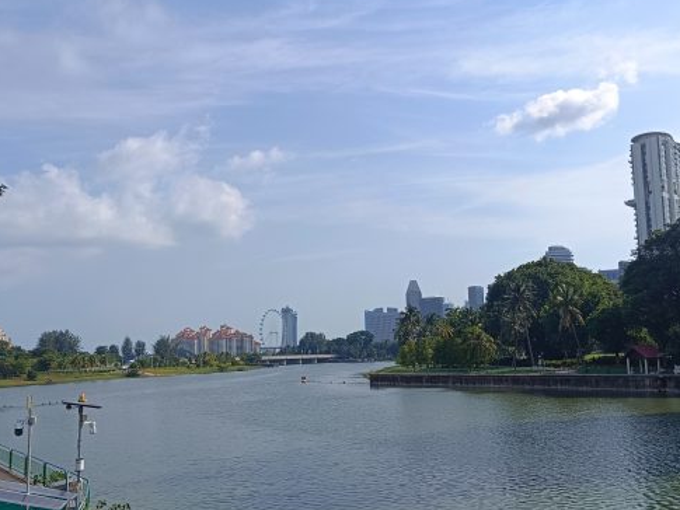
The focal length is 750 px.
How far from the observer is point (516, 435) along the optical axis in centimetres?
5283

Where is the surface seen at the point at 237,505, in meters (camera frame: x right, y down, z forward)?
(-4.47, 10.92, 32.19)

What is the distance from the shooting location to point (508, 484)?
34890 mm

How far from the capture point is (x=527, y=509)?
29634mm

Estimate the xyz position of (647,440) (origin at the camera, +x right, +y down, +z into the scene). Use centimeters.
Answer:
(1937, 1174, 4696)

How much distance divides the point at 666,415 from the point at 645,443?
17188 millimetres

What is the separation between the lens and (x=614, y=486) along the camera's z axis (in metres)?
33.4

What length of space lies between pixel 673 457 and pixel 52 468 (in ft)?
104

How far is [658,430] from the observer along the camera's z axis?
168ft

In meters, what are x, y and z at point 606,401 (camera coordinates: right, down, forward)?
(27.99, 15.42, 78.25)

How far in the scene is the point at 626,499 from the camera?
101 ft

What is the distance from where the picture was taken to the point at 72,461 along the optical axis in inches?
1870

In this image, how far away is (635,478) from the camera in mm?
35053

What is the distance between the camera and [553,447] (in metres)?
46.0

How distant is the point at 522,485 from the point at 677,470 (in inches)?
333

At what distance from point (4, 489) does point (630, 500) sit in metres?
24.6
